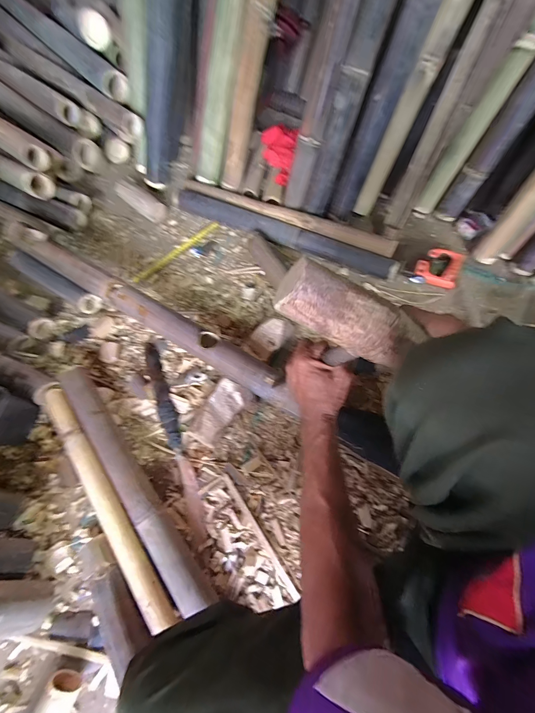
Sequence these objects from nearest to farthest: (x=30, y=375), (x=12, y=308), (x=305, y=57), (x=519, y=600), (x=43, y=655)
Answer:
(x=519, y=600) < (x=43, y=655) < (x=30, y=375) < (x=12, y=308) < (x=305, y=57)

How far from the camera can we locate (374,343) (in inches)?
12.26

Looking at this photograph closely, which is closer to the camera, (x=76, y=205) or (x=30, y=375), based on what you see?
(x=30, y=375)

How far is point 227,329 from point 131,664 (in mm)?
579

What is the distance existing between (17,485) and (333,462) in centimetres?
64.0

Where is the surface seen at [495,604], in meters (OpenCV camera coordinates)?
(0.147, 0.159, 0.188)

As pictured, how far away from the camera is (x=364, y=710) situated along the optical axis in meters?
0.177

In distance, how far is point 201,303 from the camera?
75.6 cm

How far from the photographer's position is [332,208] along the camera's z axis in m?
0.845

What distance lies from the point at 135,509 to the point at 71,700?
0.259 metres

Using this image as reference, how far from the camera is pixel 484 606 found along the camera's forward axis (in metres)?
0.194

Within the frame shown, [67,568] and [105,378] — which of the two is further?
[105,378]

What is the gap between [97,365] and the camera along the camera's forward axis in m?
0.686

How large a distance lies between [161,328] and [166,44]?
645 mm

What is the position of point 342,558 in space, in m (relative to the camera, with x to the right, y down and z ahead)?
(0.073, 0.198, 0.285)

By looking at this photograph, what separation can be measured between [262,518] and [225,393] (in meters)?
0.256

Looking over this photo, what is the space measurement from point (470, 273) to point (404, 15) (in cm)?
56.8

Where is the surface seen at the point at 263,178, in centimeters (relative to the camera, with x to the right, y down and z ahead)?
(-1.2, -55.1, 90.3)

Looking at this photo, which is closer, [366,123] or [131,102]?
[366,123]

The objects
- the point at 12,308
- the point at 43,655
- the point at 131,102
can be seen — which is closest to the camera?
the point at 43,655

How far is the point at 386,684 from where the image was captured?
7.31 inches

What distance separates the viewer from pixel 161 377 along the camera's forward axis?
67.1 cm

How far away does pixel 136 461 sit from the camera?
60.3cm
